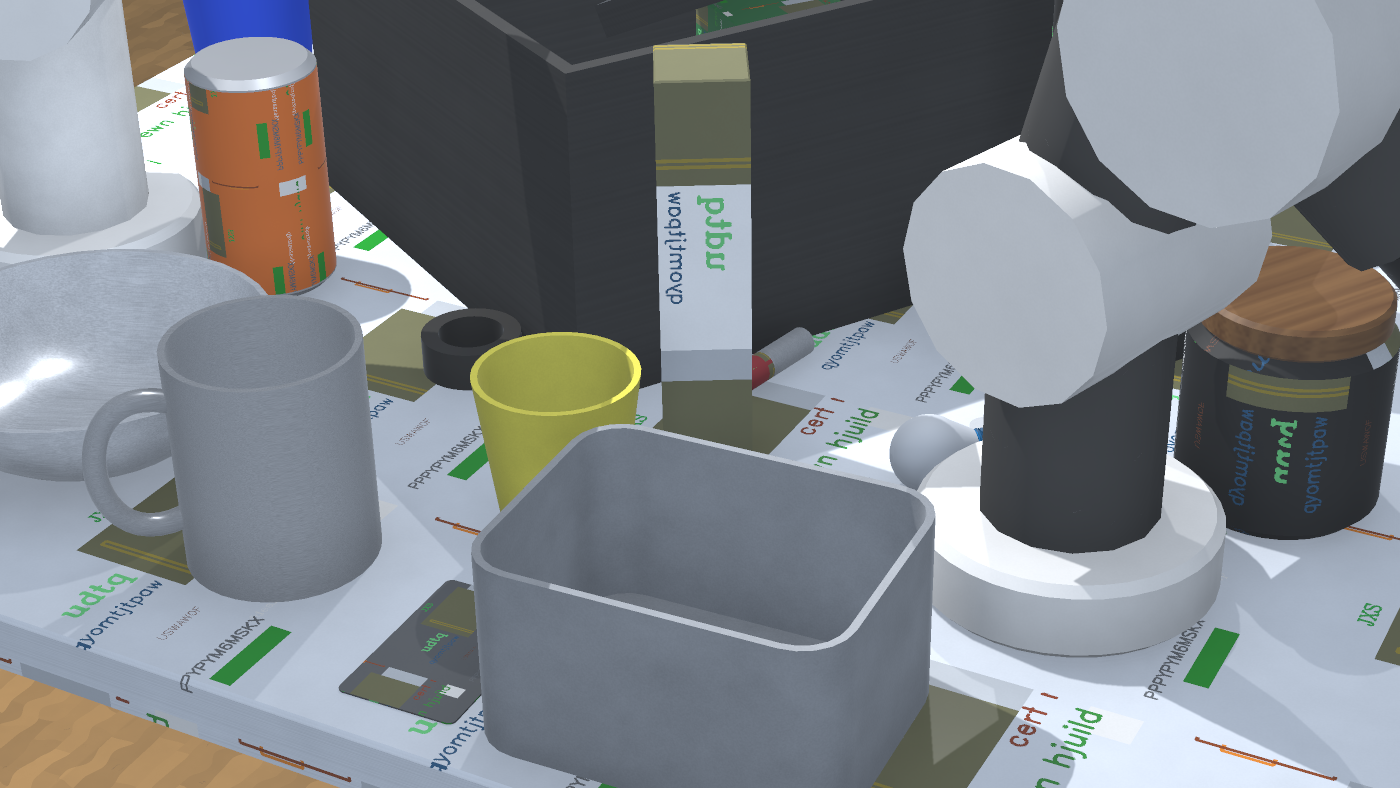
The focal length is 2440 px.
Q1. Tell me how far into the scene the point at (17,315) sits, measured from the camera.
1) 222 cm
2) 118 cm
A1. 2)

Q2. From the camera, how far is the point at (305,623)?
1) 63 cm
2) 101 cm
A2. 2)

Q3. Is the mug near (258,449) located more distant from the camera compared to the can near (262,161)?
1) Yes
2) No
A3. 2)

